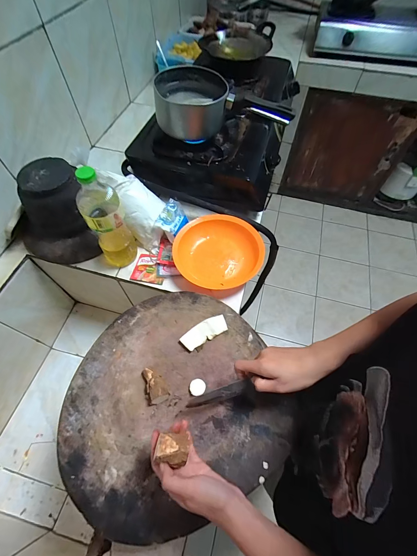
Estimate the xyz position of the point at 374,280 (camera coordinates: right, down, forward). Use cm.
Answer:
(94.3, 1.2, 144.5)

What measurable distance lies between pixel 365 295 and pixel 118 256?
1.354 m

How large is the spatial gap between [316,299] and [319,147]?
2.876 feet

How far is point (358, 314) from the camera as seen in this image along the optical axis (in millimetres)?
1331

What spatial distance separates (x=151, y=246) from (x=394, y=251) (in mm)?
1575

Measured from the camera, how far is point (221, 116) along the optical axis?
0.586 meters

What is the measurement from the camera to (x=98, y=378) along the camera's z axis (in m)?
0.436

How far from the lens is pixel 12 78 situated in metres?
0.541

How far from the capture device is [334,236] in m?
1.621

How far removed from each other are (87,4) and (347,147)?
1.353 metres

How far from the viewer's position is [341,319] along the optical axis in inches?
52.04

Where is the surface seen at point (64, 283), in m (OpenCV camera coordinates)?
(-0.411, 0.015, 0.728)

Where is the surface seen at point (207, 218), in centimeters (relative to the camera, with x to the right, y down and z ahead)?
(-0.3, -14.9, 63.6)

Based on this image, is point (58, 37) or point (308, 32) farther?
point (308, 32)

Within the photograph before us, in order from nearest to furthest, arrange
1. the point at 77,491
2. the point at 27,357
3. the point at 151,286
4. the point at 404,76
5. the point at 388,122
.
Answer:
the point at 77,491, the point at 151,286, the point at 27,357, the point at 404,76, the point at 388,122

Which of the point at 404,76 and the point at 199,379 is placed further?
the point at 404,76

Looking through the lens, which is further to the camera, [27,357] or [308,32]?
[308,32]

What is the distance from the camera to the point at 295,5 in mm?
1289

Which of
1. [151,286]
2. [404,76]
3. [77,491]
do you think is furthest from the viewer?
[404,76]

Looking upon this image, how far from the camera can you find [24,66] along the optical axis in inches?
21.77

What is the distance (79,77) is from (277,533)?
102.0 centimetres

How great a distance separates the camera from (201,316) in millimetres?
492

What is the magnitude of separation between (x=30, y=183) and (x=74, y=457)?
1.607 ft
